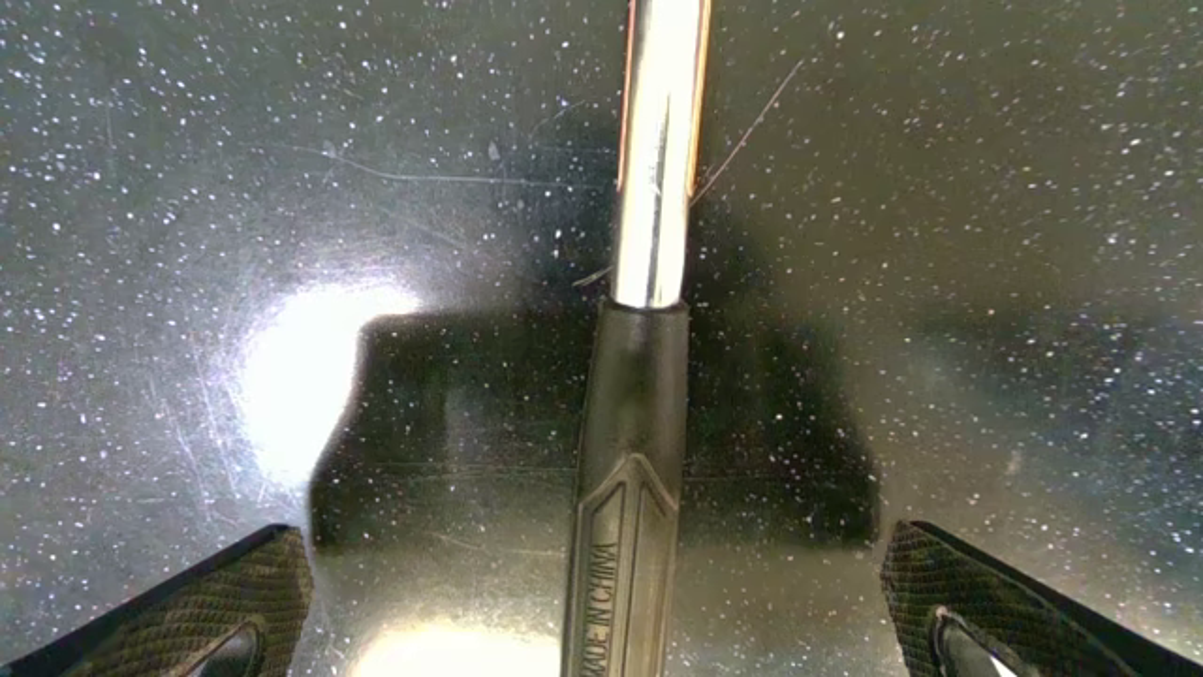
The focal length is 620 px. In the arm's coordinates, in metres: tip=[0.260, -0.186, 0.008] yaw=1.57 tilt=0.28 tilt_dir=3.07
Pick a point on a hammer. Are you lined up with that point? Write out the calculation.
Hammer: at (636, 433)
Going straight down, the gripper lands at: (599, 532)
Offset right in the image ≈ 0.004 m
Offset up in the image ≈ 0.021 m
Image right, in the arm's axes = (cos(yaw), sin(yaw)) = (cos(1.57), sin(1.57)) = (0.001, 1.000)
Image up, in the arm's axes = (-sin(yaw), cos(yaw)) = (-1.000, 0.001)
Move = offset right × image right + offset up × image up = 0.004 × (0.001, 1.000) + 0.021 × (-1.000, 0.001) = (-0.021, 0.004) m
Goal = tip + move = (0.260, -0.186) + (-0.021, 0.004) = (0.239, -0.182) m
Length of the move = √((-0.021)² + 0.004²) = 0.021 m
Lined up (within 0.02 m)? 0.021 ≥ 0.02, so no
